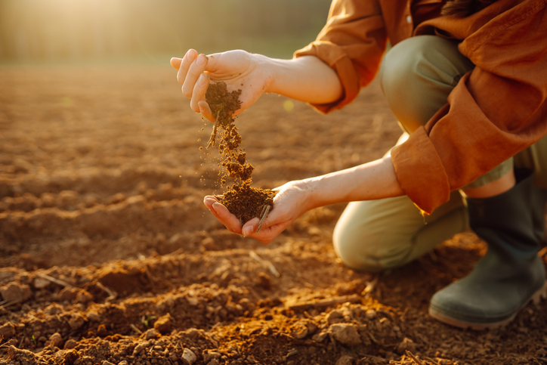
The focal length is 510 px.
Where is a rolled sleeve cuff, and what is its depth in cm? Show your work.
Pixel: (421, 171)
Edge pixels: (410, 134), (434, 209)
Span in pixels = √((434 − 410)² + (209 − 134)²) = 79 px
Real span ≈ 12.2 cm
Depth = focal length × real span ÷ span in pixels = 510 × 12.2 ÷ 79 = 78.8 cm
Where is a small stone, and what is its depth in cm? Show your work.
Pixel: (345, 334)
Edge pixels: (329, 327), (360, 341)
Span in pixels = √((360 − 329)² + (341 − 327)²) = 34 px
Real span ≈ 5.9 cm
Depth = focal length × real span ÷ span in pixels = 510 × 5.9 ÷ 34 = 88.5 cm
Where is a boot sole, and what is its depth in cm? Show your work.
Pixel: (492, 325)
Edge pixels: (431, 316), (545, 298)
Span in pixels = √((545 − 431)² + (316 − 298)²) = 115 px
Real span ≈ 21.6 cm
Depth = focal length × real span ÷ span in pixels = 510 × 21.6 ÷ 115 = 95.8 cm
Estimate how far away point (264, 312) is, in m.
0.960
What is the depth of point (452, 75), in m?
0.864
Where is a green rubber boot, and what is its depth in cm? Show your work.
Pixel: (500, 261)
Edge pixels: (470, 327), (530, 173)
Span in pixels = √((530 − 470)² + (327 − 173)²) = 165 px
Real span ≈ 31.2 cm
Depth = focal length × real span ÷ span in pixels = 510 × 31.2 ÷ 165 = 96.4 cm
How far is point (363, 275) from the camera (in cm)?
110.9
